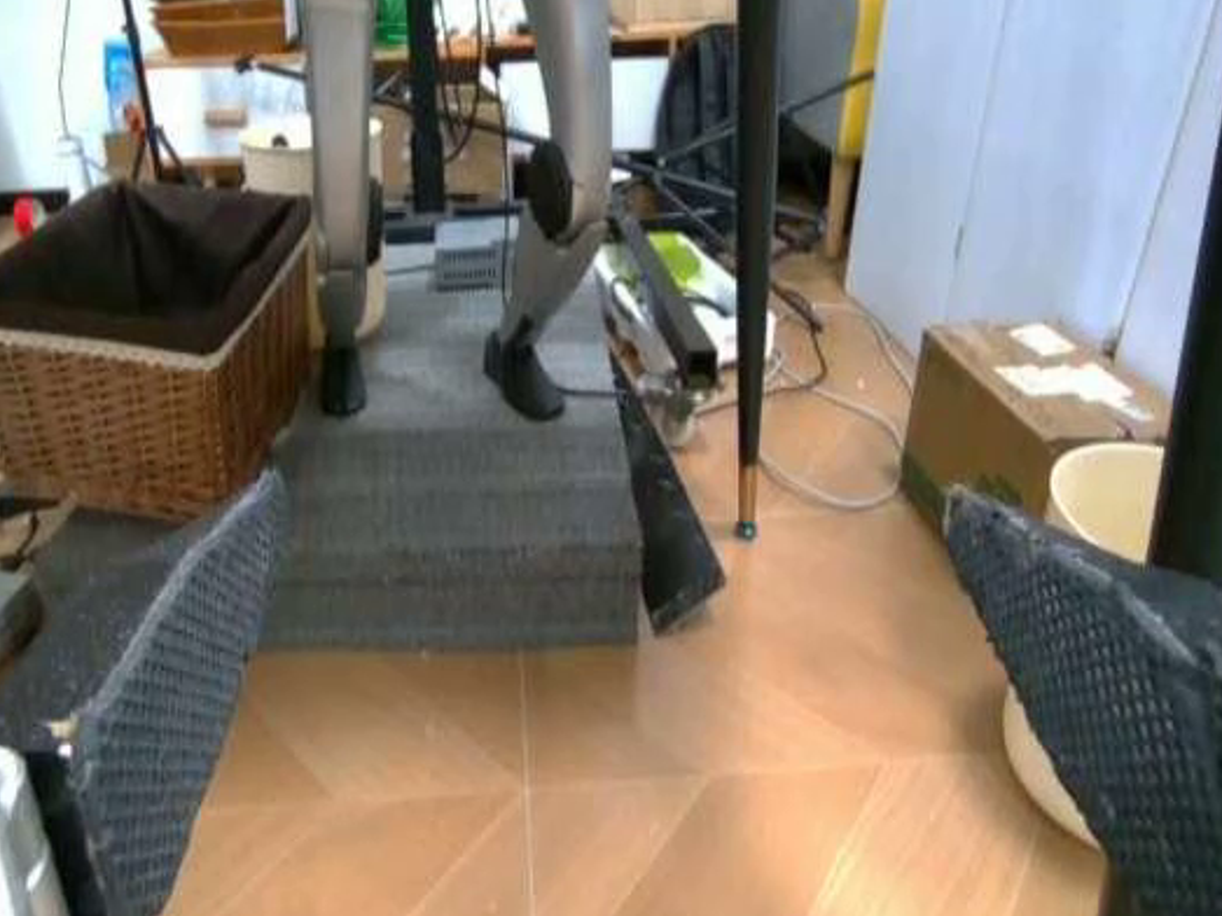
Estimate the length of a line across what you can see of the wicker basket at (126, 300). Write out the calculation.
True size ≈ 49.0 cm
Edge pixels: (121, 511), (130, 182)
Size in pixels = √((130 - 121)² + (511 - 182)²) = 329 px
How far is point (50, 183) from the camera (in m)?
2.670
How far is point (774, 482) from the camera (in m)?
1.306
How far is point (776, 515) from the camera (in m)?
1.236
